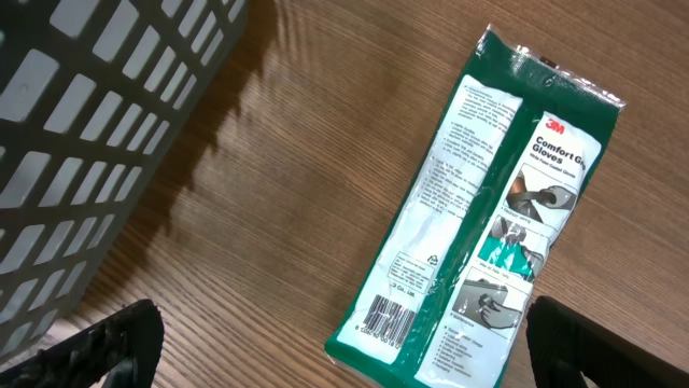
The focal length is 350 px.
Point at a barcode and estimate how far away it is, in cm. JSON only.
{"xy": [389, 319], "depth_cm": 26.8}
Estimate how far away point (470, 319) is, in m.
0.27
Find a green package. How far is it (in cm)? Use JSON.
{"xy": [424, 334], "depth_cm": 27.0}
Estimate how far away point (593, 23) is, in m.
0.31
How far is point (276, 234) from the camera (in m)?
0.28
